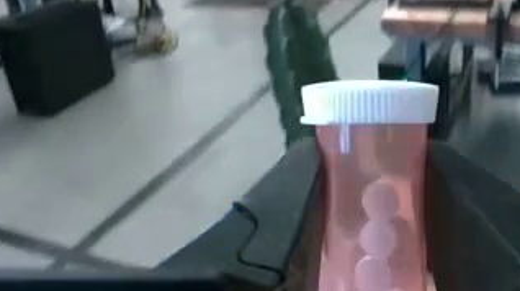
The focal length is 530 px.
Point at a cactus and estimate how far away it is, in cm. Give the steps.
Pixel: (301, 64)
Endpoints: (269, 74), (331, 59)
Apparent span = √((331 - 269)² + (74 - 59)²) = 64 px
Real span ≈ 6.0 cm
Depth = focal length · real span / apparent span = 530 · 6.0 / 64 = 49.7 cm
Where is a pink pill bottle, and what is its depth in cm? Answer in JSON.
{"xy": [370, 116], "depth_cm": 9.7}
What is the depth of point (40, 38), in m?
2.847
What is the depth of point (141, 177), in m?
2.367
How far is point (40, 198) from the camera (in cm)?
226.7
